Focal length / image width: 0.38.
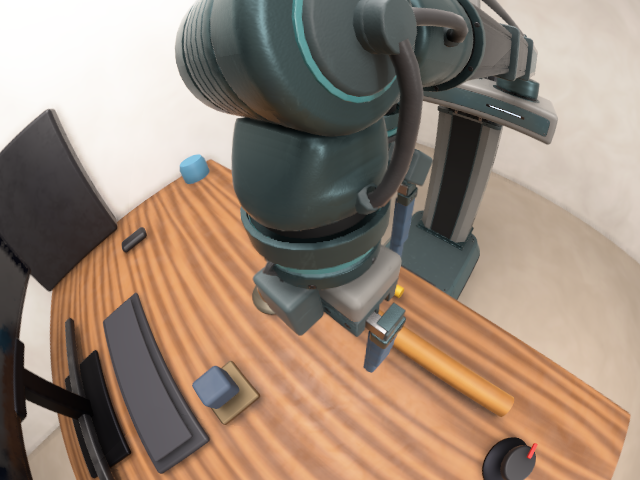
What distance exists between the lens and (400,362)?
36.9 cm

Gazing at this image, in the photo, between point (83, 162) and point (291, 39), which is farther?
point (83, 162)

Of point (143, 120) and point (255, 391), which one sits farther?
point (143, 120)

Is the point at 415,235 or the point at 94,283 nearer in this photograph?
the point at 94,283

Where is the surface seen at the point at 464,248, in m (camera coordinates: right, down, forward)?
(0.739, 0.043, 1.104)

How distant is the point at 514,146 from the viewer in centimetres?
165.3

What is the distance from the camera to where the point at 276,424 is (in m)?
0.317

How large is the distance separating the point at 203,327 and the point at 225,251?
21.3 centimetres

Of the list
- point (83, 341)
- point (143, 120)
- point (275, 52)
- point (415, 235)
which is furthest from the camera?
point (415, 235)

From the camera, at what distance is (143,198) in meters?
0.872

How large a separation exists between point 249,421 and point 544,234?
86.73 inches

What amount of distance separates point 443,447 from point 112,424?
24.95 inches

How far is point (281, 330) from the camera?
17.33 inches

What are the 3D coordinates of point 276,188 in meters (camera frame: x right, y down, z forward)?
(-0.013, -0.016, 0.073)

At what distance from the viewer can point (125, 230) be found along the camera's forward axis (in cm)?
75.2

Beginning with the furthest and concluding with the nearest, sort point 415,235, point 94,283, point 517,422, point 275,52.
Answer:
point 415,235, point 94,283, point 517,422, point 275,52

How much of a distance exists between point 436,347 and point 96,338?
32.73 inches

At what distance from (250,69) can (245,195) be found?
54mm

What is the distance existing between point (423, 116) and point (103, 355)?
115.23 inches

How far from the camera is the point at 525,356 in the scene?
1.030 ft

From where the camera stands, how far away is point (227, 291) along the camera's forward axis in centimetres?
51.5

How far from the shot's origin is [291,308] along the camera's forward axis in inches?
4.44

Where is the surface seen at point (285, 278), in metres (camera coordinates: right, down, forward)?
(-0.016, 0.018, 0.112)
